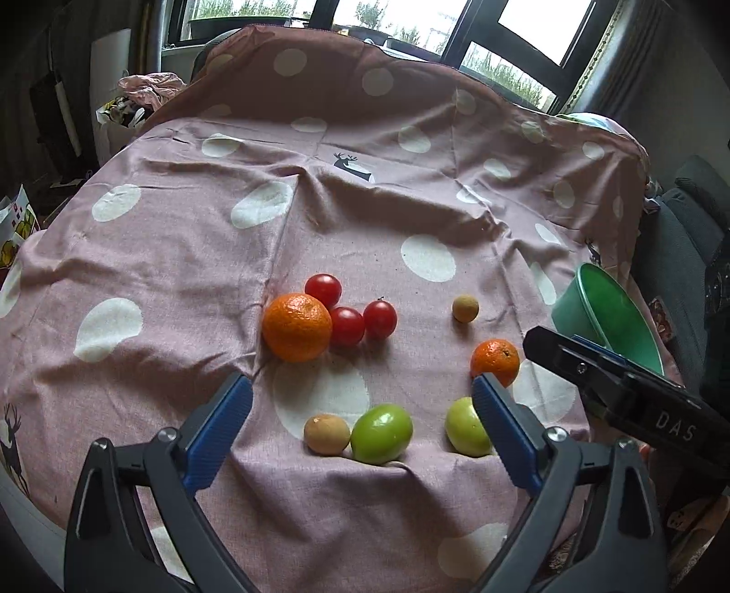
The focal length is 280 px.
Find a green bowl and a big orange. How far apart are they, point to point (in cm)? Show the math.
Green bowl: at (594, 322), depth ≈ 19.7 cm
Big orange: at (297, 324), depth ≈ 16.5 cm
Offset across the image ≈ 25.5 cm
Depth offset = 19.7 − 16.5 = 3.2 cm
Distance = √(offset across the image² + depth offset²) = √(25.5² + 3.2²) = 25.7 cm
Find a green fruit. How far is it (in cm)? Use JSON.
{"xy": [383, 431], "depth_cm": 14.6}
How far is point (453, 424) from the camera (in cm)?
17.0
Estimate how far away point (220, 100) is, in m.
0.41
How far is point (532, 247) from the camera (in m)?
0.35
